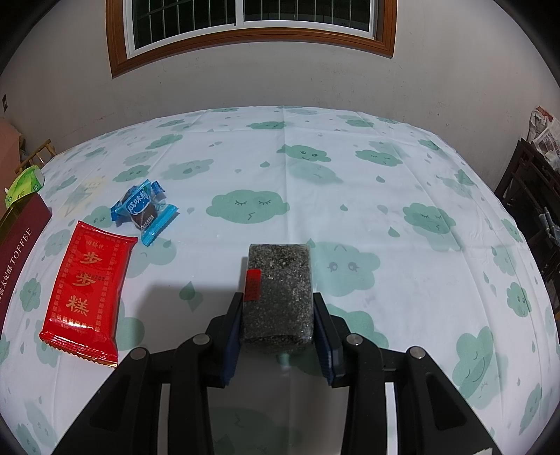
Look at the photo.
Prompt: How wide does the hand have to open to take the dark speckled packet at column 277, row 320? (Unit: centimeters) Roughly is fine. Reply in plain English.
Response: A gripper closing on the dark speckled packet at column 277, row 320 needs an opening of about 3 cm.

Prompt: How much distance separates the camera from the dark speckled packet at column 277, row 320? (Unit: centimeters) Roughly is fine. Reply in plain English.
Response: The z-distance from the camera to the dark speckled packet at column 277, row 320 is 9 cm.

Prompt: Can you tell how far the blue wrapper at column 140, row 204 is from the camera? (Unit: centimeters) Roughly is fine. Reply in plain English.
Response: The depth of the blue wrapper at column 140, row 204 is 15 cm.

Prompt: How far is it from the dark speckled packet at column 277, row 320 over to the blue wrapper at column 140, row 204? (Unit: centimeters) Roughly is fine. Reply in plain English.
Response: The blue wrapper at column 140, row 204 lies at a distance from the dark speckled packet at column 277, row 320 of about 14 cm.

